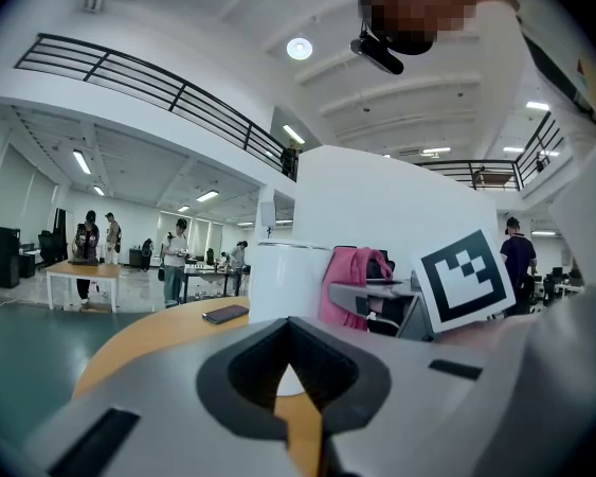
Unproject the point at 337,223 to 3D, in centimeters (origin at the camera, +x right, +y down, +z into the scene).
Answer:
(81.9, -32.0, 329.6)

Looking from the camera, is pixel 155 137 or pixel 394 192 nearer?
pixel 155 137

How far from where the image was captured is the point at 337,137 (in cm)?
624.5

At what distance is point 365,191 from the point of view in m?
3.023

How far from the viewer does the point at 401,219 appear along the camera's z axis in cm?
259.9

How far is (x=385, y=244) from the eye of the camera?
106.96 inches

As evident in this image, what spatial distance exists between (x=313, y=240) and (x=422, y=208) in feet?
7.318

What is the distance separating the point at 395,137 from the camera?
5.772 meters

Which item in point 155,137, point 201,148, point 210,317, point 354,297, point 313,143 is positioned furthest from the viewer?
point 313,143

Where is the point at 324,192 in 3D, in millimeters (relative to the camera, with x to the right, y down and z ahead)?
(606, -1044, 3540)

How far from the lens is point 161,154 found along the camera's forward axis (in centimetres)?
218.9

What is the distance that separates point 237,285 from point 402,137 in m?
8.254

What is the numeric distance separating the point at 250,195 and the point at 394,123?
608.9cm

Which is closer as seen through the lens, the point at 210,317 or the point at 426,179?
the point at 210,317

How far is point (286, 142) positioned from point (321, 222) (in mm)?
4184

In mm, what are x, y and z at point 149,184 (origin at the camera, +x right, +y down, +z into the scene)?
(-4131, -1529, 3314)

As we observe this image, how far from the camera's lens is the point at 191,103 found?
1.884 m

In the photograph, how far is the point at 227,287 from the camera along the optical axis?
3.086 metres

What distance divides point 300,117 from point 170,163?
3.858m

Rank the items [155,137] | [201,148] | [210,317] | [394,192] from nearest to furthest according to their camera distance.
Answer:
1. [210,317]
2. [155,137]
3. [201,148]
4. [394,192]

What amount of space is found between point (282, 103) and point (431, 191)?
166.19 inches

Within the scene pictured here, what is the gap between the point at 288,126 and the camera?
501.4 cm

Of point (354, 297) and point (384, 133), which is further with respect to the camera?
point (384, 133)
